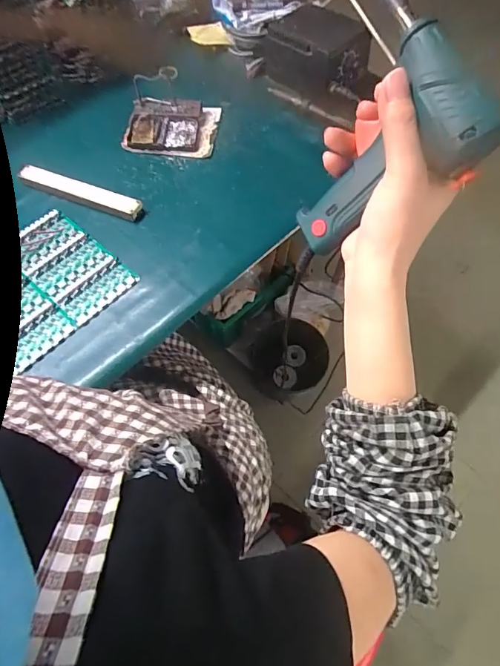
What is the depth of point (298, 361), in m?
1.173
